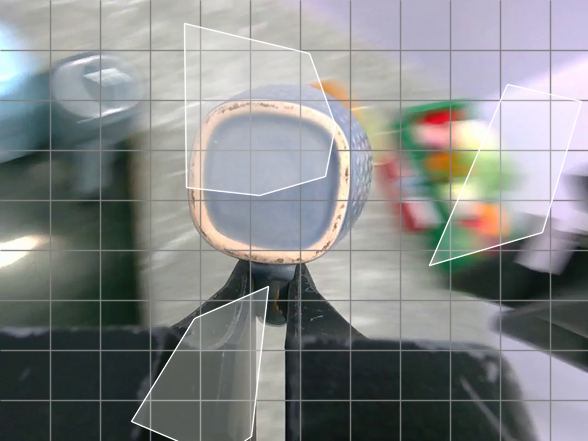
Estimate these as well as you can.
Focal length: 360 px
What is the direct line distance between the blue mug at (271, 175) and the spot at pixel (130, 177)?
350 mm

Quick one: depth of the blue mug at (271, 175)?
94 mm

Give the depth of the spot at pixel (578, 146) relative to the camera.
736 mm

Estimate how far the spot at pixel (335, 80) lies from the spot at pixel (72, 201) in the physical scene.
461 mm

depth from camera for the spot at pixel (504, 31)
679 mm

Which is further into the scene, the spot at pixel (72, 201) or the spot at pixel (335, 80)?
The spot at pixel (335, 80)

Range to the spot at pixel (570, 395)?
706 mm

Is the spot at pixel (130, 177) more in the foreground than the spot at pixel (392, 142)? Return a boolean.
True

